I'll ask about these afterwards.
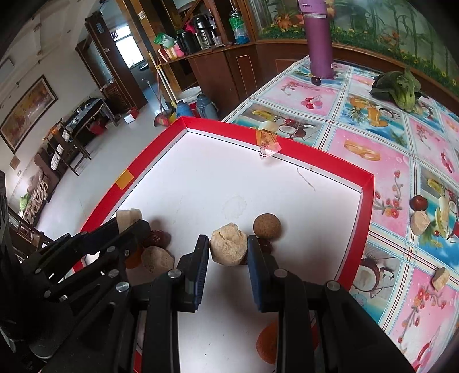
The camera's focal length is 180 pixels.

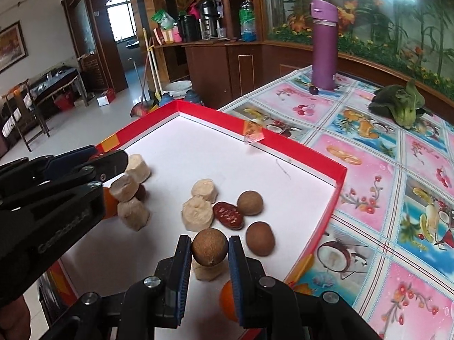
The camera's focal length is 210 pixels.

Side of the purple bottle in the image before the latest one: right.
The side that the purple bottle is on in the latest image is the right.
